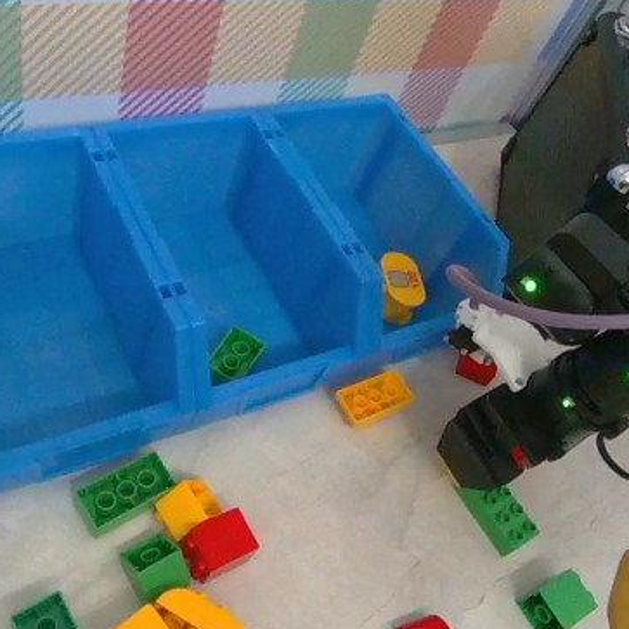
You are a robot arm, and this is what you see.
Q: If a lid made to fit the blue tray @ x=82, y=260 were put over the small green lego @ x=108, y=501, would it be too small?
A: no
Q: If you cut the photo in half but wanted to keep the small green lego @ x=108, y=501, which half would you keep, left or right?
A: left
